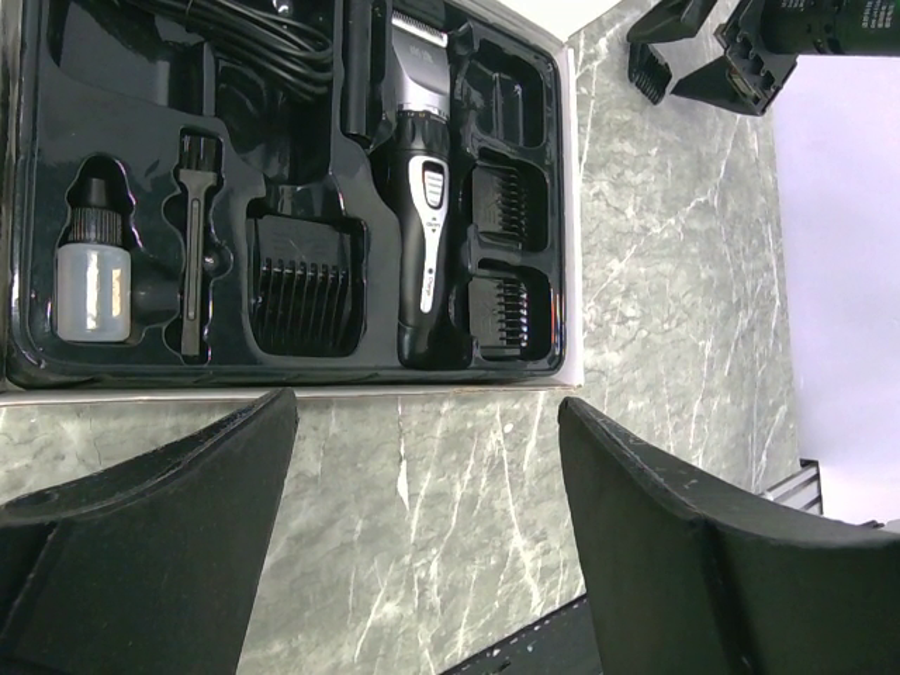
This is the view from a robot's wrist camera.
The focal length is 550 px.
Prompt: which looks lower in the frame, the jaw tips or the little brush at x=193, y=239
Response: In the frame, the jaw tips appear lower than the little brush at x=193, y=239.

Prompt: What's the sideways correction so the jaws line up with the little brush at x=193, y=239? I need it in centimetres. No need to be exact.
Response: My estimate is 9 cm left.

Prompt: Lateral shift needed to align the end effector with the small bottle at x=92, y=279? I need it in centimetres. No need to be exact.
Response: Something like 11 cm left.

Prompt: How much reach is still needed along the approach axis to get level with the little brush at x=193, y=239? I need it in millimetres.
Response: 71 mm ahead.

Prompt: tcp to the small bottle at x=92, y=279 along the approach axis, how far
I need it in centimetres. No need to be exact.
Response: Roughly 4 cm ahead of the tips.

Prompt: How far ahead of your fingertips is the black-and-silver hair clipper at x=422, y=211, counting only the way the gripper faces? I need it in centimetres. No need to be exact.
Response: 14 cm in the pointing direction.

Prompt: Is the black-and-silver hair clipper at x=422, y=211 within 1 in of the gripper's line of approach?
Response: no

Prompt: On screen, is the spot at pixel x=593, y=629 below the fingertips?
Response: Yes.

